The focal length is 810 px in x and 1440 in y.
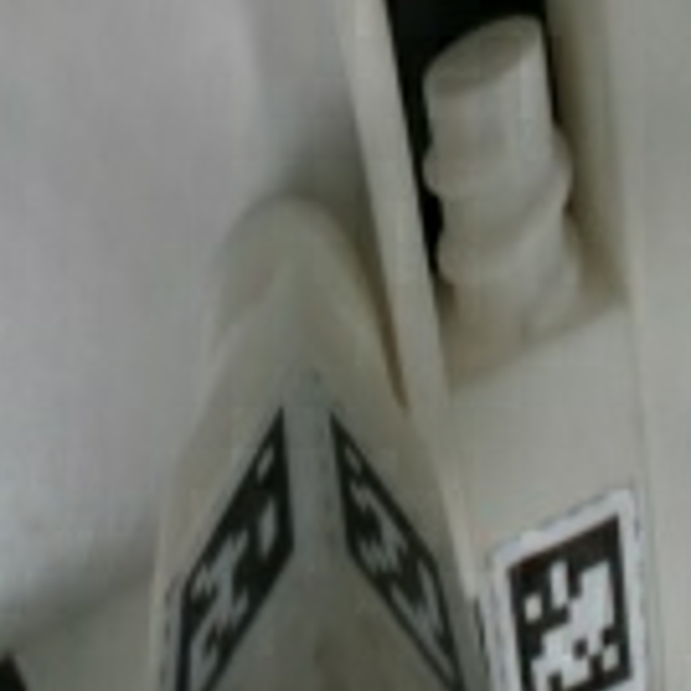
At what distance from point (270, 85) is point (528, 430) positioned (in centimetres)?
5.6

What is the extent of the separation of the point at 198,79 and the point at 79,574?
62 mm

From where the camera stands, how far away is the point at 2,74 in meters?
0.14

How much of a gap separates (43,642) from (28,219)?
5.0 cm

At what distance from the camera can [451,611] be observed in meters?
0.10

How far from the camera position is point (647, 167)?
12.6 cm

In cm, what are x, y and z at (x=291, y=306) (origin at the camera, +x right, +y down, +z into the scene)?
(-0.8, -0.3, 11.8)

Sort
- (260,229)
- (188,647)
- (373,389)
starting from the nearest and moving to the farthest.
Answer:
(188,647), (373,389), (260,229)

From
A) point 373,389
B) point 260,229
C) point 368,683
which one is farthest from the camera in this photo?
point 260,229

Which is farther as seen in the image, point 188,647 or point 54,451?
point 54,451

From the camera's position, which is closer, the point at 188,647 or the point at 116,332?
the point at 188,647

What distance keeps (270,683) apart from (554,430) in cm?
7.3

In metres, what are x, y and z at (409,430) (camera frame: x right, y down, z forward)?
(0.010, 0.008, 0.128)

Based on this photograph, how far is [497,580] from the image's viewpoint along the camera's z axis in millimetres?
142

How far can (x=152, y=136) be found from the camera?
14.4 cm

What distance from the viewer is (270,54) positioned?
142 mm

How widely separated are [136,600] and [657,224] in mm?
103

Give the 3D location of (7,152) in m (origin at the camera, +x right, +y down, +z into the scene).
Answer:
(-0.060, -0.019, 0.142)

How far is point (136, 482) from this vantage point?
158 mm

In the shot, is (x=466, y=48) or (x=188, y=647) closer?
(x=188, y=647)

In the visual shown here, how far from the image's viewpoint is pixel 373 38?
0.12 metres

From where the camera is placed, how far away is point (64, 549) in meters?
0.16

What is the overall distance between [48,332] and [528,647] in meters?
0.09
